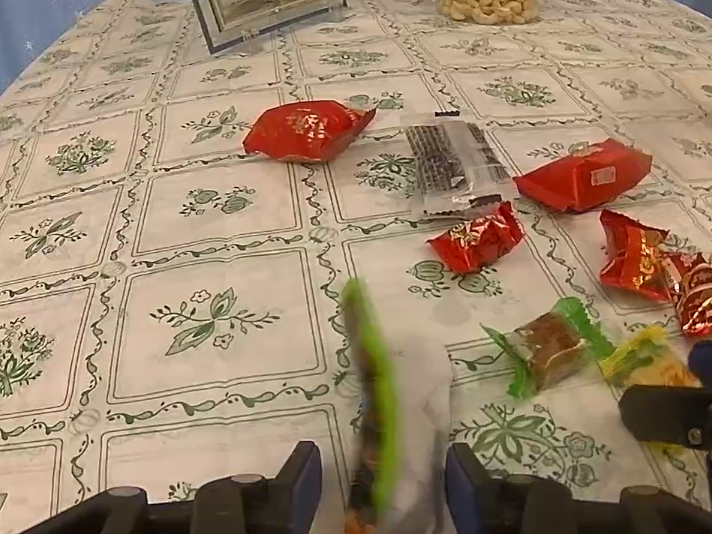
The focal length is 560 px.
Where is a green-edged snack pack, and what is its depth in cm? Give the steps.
Position in the image: (546, 349)
Edge pixels: (539, 316), (564, 378)
Size in the image = sqrt((564 - 539)^2 + (378 - 316)^2) = 67 px
Real size: about 2.4 cm
Depth = focal length * real size / size in the image = 560 * 2.4 / 67 = 20.1 cm
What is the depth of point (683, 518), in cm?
8.0
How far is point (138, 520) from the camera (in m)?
0.08
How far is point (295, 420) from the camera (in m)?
0.18
